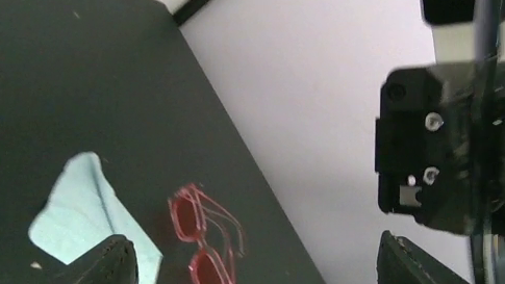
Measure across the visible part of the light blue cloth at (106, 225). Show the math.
True size ≈ 13.4 cm
Edge pixels: (52, 191), (161, 259)
Size in pixels = √((161 - 52)² + (259 - 191)²) = 128 px
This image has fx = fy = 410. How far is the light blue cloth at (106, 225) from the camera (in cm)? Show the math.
Depth = focal length × true size / size in pixels = 410 × 13.4 / 128 = 42.9 cm
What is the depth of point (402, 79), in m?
0.181
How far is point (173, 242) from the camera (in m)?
0.474
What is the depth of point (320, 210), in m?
0.813
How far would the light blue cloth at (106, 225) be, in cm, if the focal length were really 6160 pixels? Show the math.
Depth = focal length × true size / size in pixels = 6160 × 13.4 / 128 = 644.9 cm
